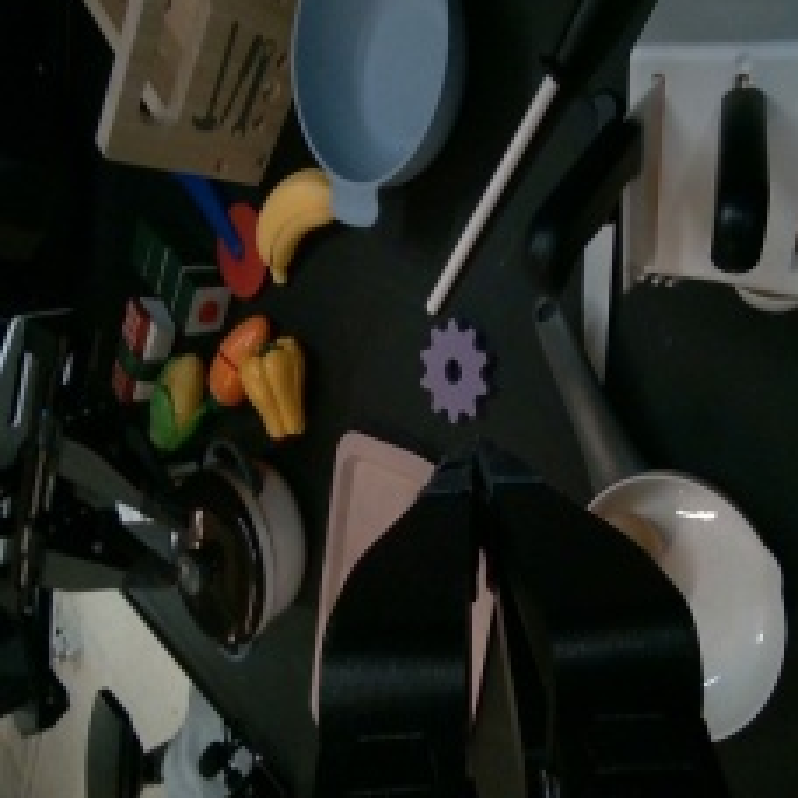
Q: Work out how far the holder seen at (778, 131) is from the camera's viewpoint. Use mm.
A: Approximately 167mm
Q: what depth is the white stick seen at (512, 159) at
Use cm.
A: Approximately 32.8cm
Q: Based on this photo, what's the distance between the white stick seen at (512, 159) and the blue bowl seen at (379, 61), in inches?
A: Approximately 4.4in
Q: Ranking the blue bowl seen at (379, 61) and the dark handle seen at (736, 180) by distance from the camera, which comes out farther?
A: The blue bowl
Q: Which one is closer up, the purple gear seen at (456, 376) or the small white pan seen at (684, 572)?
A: The small white pan
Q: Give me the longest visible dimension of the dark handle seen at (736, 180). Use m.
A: Approximately 0.050m
